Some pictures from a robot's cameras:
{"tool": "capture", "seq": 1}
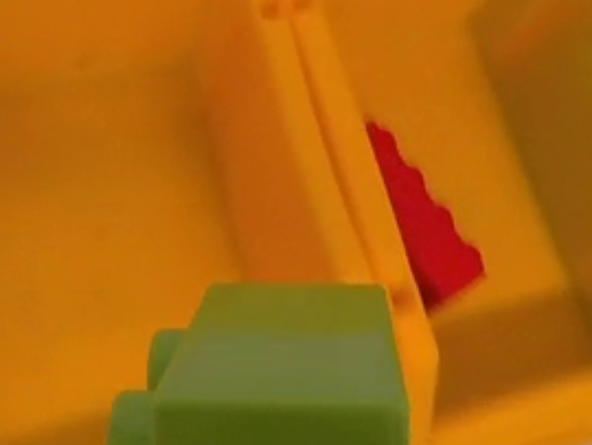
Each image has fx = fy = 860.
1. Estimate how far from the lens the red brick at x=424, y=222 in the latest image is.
28.2cm
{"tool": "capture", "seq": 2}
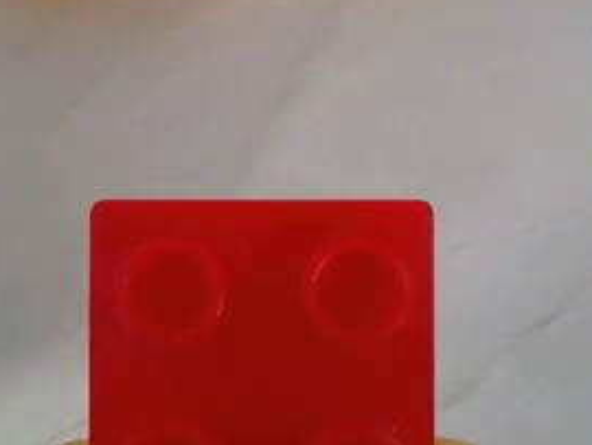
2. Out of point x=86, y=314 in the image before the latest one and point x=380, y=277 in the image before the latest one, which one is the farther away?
point x=86, y=314 in the image before the latest one
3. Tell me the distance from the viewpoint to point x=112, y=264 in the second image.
7.8cm
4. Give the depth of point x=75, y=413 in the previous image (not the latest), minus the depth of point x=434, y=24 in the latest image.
4.5cm
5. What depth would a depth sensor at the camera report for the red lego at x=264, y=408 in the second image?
7.8cm
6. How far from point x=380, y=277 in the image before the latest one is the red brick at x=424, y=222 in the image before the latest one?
6.3cm
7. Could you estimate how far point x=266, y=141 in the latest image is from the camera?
20.2cm
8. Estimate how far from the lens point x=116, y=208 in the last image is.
7.9cm
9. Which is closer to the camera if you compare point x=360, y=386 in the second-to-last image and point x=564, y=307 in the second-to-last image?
point x=360, y=386 in the second-to-last image
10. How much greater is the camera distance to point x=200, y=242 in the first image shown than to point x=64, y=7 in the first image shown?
4.2cm
